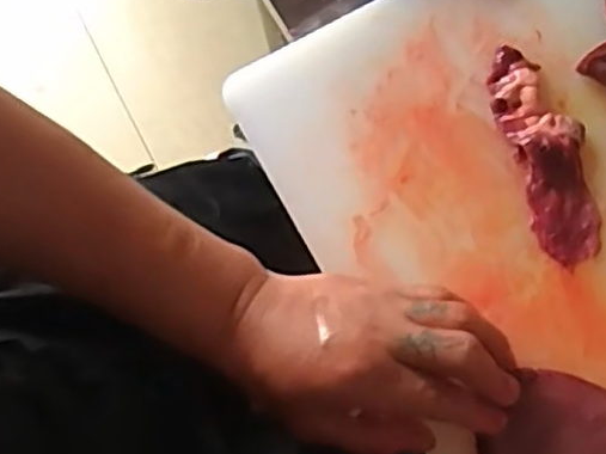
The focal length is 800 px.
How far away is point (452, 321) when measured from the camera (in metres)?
0.41

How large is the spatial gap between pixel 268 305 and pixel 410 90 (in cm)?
17.6

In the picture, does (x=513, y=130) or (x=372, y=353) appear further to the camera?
(x=513, y=130)

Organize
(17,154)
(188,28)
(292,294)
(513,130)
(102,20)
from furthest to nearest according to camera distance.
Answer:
(102,20) > (188,28) > (513,130) > (292,294) > (17,154)

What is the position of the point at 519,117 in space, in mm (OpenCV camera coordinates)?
(135, -68, 482)

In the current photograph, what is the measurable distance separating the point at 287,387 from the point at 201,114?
3.527 ft

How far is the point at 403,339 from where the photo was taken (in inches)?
15.94

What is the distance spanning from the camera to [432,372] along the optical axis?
0.40 metres

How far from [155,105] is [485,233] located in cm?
109.4

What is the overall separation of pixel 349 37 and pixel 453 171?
117mm

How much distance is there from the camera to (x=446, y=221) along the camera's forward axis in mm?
475

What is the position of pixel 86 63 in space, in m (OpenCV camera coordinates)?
(-0.482, -0.369, 1.835)

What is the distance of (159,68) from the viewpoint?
147.3 centimetres

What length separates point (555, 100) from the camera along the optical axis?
0.49 meters

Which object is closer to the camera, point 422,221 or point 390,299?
point 390,299

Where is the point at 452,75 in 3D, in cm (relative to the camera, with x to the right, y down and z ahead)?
(9.7, -9.9, 50.7)

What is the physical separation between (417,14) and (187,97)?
0.96 meters

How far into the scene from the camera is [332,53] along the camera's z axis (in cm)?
51.9

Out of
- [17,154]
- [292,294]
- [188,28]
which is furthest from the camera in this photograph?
[188,28]

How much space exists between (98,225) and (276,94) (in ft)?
0.51

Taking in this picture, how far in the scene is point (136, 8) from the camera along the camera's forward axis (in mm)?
1518

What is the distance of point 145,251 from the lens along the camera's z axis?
0.42 m
